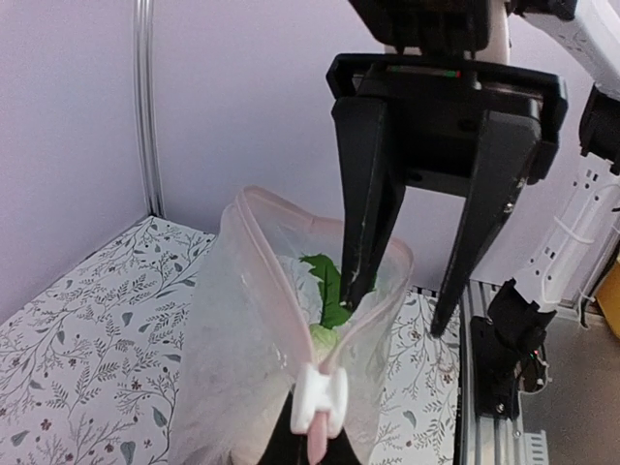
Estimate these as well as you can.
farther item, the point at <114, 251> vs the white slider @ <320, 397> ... the point at <114, 251>
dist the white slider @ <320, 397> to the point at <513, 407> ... 0.447 meters
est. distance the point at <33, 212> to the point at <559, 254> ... 0.793 meters
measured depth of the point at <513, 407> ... 0.354 meters
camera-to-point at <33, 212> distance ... 0.447 meters
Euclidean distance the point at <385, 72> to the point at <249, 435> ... 0.366 meters
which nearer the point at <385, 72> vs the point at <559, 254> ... the point at <385, 72>
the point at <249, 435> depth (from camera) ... 0.316 meters
